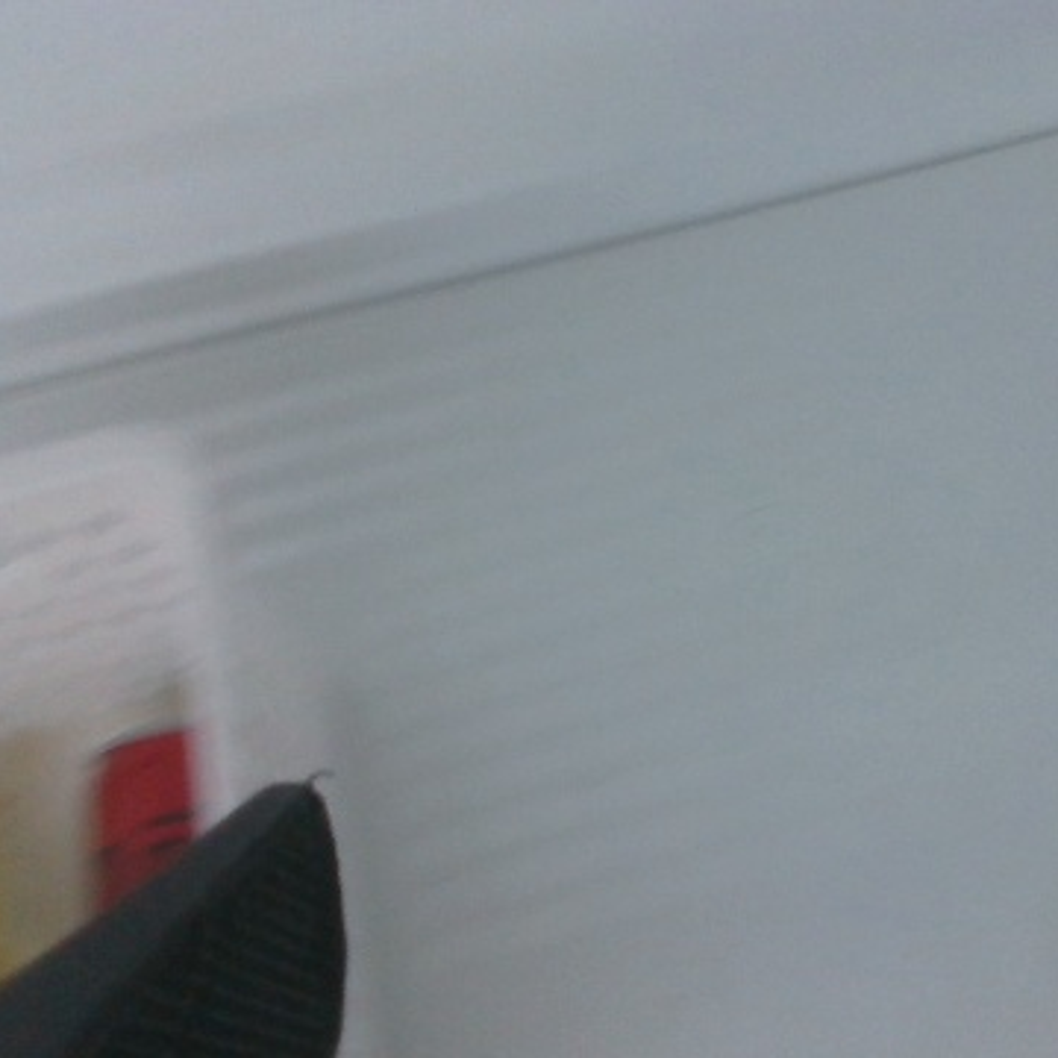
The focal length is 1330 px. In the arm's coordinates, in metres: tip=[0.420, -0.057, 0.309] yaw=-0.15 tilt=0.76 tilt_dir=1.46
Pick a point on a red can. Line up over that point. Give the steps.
Red can: pixel (145, 815)
Going straight down, the gripper lands at: (781, 1002)
Offset right in the picture: about -0.180 m
Offset up in the picture: about 0.057 m
Picture right, in the arm's axes = (cos(yaw), sin(yaw)) = (cos(-0.15), sin(-0.15)) = (0.989, -0.149)
Picture up, in the arm's axes = (-sin(yaw), cos(yaw)) = (0.149, 0.989)
Move = offset right * picture right + offset up * picture up = -0.180 * (0.989, -0.149) + 0.057 * (0.149, 0.989) = (-0.170, 0.083) m
Goal = tip + move = (0.420, -0.057) + (-0.170, 0.083) = (0.250, 0.026) m
Length of the move = sqrt((-0.170)^2 + 0.083^2) = 0.189 m
Lined up to begin with (within 0.02 m)? 0.189 >= 0.02, so no
